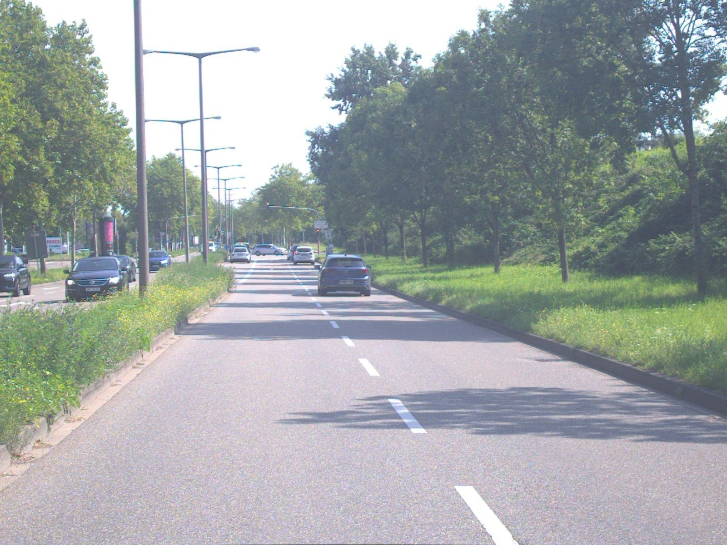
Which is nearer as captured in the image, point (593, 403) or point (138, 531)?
point (138, 531)

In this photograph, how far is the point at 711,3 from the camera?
29.3 metres

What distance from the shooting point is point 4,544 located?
320 inches

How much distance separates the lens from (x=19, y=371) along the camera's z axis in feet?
50.7

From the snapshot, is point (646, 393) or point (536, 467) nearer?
point (536, 467)

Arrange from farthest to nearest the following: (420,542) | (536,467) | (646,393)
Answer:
(646,393) > (536,467) > (420,542)

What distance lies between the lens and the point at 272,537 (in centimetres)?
837

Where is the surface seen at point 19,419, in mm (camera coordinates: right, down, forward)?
(-2401, 1021, 10849)

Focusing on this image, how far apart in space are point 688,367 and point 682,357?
0.44 m

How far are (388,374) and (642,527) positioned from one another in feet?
35.3

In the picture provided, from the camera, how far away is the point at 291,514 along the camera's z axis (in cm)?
915

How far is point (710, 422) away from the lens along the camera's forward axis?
14656 mm

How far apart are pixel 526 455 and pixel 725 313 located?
1521 cm

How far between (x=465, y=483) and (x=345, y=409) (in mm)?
4954

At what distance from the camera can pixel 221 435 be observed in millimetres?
13145

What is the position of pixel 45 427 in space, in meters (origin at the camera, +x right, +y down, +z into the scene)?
(-2.46, 1.19, 12.02)

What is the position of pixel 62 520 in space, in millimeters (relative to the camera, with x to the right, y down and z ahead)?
(-1732, 1418, 8946)

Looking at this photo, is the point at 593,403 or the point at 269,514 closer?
the point at 269,514

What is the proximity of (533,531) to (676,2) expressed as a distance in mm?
26392

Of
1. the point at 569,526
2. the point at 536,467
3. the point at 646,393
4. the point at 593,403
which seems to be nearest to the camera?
the point at 569,526

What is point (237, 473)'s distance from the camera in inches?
427

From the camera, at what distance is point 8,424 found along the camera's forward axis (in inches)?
424

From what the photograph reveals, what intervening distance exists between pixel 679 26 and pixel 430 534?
952 inches
